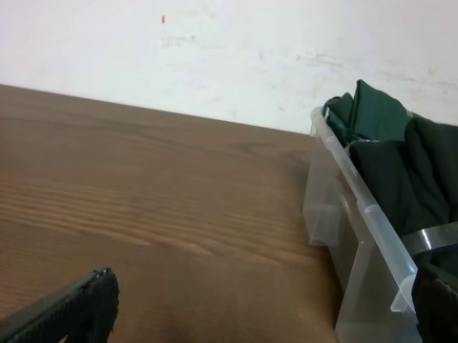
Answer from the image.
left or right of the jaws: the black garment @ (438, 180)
right

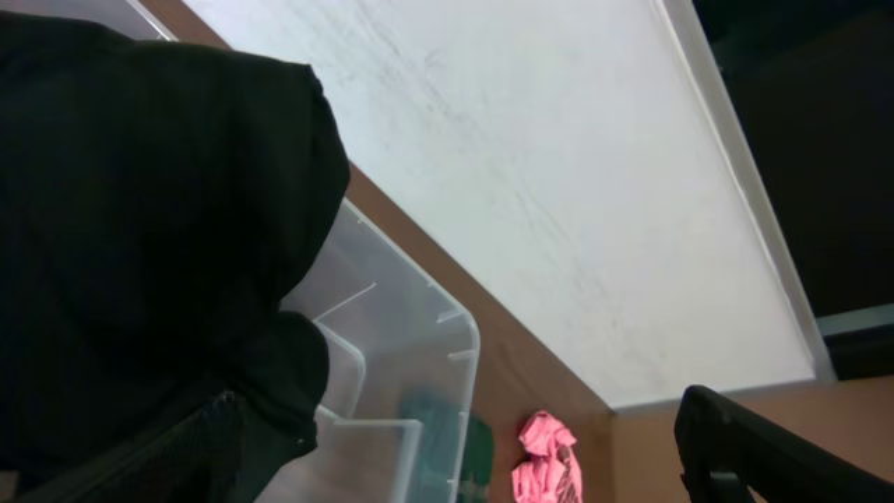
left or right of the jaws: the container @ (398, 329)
left

